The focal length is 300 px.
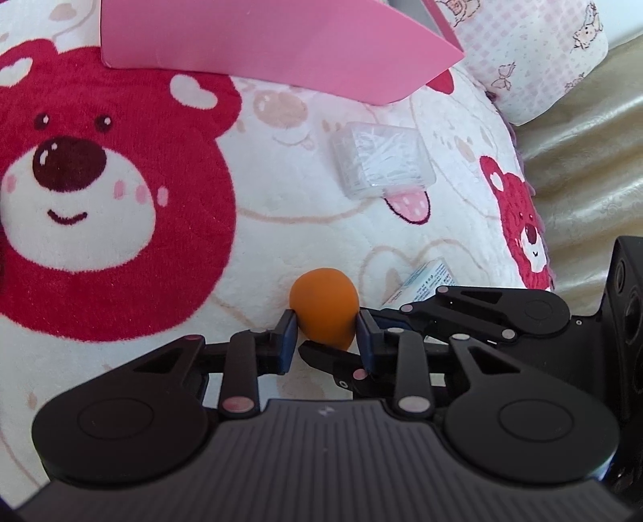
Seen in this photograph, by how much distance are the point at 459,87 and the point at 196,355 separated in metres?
0.528

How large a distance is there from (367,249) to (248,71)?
175 mm

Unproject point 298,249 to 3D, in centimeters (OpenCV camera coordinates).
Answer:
(-1.7, 0.0, 20.5)

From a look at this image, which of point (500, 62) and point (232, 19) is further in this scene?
point (500, 62)

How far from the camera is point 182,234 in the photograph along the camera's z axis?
165 mm

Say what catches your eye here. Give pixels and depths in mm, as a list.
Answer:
- soft orange teardrop sponge (324, 311): 142 mm

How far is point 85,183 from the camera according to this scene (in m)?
0.134

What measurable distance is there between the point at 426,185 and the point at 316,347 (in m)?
0.184

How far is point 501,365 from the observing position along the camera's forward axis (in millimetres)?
74

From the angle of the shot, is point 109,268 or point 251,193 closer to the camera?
point 109,268

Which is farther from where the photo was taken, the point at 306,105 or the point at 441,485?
the point at 306,105

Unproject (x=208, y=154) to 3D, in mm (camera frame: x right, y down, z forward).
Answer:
(-78, -64, 185)

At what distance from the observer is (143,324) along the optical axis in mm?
139

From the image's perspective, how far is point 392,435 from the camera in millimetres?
51

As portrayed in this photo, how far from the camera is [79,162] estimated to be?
13.3 cm

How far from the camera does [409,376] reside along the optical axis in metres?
0.072

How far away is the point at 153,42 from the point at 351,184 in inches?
7.40

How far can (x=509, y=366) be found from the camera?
0.071m
